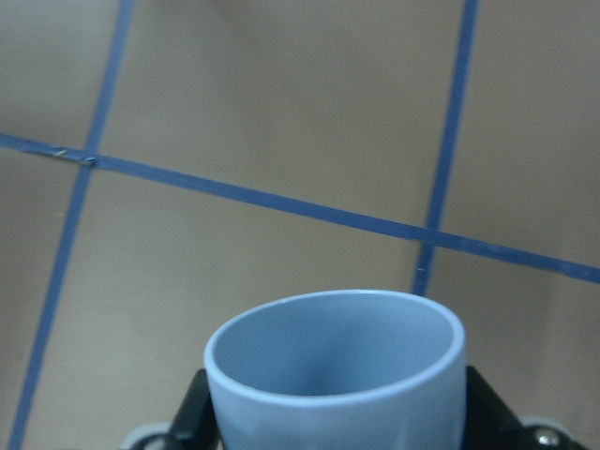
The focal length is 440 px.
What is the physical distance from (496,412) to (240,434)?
0.07 meters

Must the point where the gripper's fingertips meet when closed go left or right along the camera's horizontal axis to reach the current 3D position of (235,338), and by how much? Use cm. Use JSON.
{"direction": "left", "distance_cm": 3.7}

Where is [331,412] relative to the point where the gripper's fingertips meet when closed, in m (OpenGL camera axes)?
(-0.005, 0.011, 0.053)

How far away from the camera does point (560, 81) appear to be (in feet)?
0.96

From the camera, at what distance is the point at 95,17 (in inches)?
12.50

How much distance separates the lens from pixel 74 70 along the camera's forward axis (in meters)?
0.32

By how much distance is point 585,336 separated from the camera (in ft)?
0.93

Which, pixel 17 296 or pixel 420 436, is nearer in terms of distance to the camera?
pixel 420 436

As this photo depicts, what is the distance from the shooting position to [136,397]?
298mm

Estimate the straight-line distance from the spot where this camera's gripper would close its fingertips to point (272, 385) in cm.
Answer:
2.5

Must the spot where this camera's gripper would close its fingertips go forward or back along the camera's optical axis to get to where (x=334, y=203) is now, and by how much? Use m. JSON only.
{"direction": "forward", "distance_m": 0.139}

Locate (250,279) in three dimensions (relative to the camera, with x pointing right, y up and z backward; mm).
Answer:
(-35, -38, -299)

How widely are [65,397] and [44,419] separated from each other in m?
0.02

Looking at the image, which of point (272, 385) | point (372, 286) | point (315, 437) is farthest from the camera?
point (372, 286)

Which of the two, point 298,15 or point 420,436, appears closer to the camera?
point 420,436

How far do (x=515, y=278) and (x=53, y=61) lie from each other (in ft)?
1.18

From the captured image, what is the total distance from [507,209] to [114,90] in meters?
0.29

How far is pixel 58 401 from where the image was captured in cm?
30.1

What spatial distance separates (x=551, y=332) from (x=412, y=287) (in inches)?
3.71

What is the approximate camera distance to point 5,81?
1.043ft

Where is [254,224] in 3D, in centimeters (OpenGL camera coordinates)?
(-3.3, 0.0, -30.1)

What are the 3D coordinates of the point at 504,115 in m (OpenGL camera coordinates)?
(0.137, 0.074, -0.295)

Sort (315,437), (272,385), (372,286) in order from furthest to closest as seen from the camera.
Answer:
(372,286) → (272,385) → (315,437)

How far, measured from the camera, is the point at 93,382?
0.987 feet

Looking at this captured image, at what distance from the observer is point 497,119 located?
0.29m

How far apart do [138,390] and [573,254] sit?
1.003 feet

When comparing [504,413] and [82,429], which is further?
[82,429]
